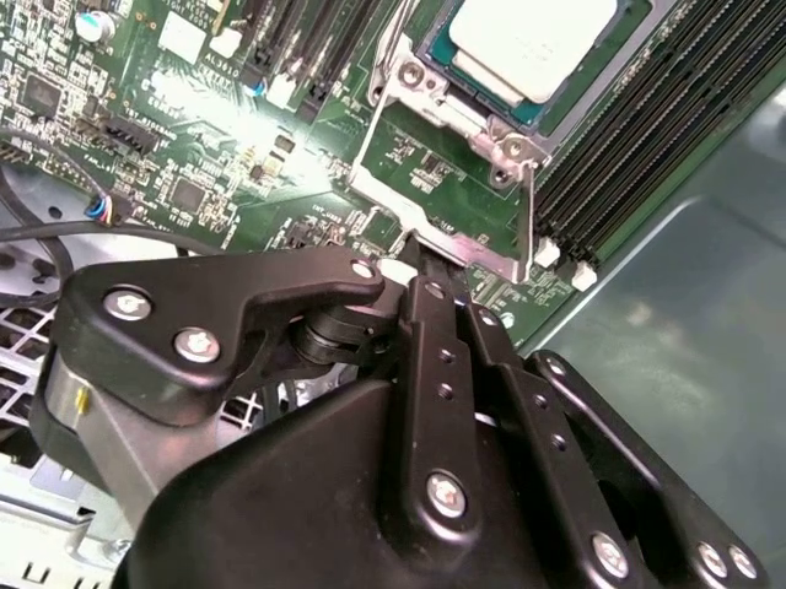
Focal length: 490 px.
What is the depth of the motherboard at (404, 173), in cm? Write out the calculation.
True span ≈ 25.2 cm
Edge pixels: (46, 173), (690, 173)
Span in the image = 690 - 46 = 644 px
Distance from the camera = focal length × true span / span in the image = 490 × 25.2 / 644 = 19.2 cm
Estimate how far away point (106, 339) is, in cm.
6.5
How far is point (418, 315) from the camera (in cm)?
10.8
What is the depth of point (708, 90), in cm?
17.1
